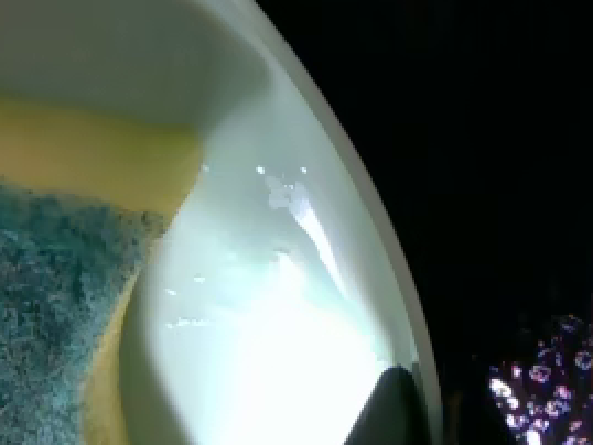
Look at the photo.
Prompt: Which lies at the greater depth: point (364, 441) or point (102, 113)? Tell me briefly.
Response: The more distant is point (102, 113).

Prompt: Give me the range from the camera to point (391, 1). (Unit: mm) Tell me briefly.
Response: Somewhere near 79 mm.

Prompt: Tell me the distance from the viewpoint to point (73, 298). (Unit: mm) Tell me briefly.
Response: Its depth is about 103 mm.

Prompt: how far apart point (391, 1) and point (76, 166)
(Unit: mm) Tell me briefly.
Response: Best guess: 46 mm.

